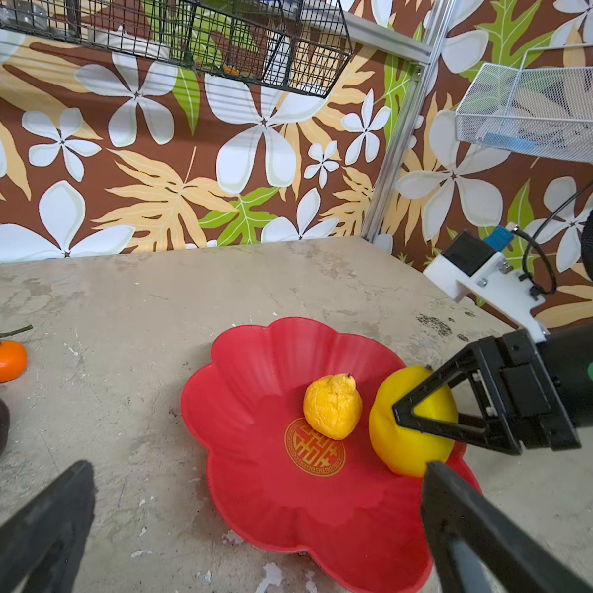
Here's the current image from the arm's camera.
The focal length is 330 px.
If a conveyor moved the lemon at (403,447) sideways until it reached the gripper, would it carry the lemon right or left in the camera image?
Left.
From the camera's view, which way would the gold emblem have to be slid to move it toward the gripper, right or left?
Left.
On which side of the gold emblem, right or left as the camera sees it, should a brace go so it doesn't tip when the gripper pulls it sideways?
Left.
